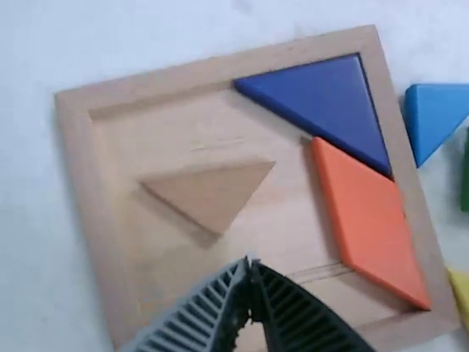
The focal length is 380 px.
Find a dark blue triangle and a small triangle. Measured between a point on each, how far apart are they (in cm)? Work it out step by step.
Dark blue triangle: pixel (322, 97), depth ≈ 14.1 cm
Small triangle: pixel (212, 190), depth ≈ 14.2 cm
Gap in the image plane ≈ 5.3 cm
Depth gap = 14.2 − 14.1 = 0.1 cm
Total distance = √(gap in the image plane² + depth gap²) = √(5.3² + 0.1²) = 5.3 cm
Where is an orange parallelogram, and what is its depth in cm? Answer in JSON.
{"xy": [368, 220], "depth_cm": 14.0}
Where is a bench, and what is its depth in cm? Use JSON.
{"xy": [33, 52], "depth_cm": 14.2}
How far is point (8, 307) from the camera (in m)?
0.133
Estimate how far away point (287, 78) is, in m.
0.141
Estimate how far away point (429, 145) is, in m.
0.145
